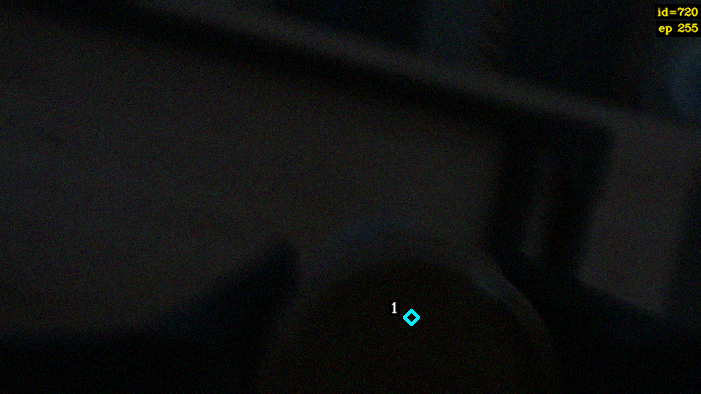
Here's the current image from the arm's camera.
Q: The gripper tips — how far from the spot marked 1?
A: around 4.2 cm
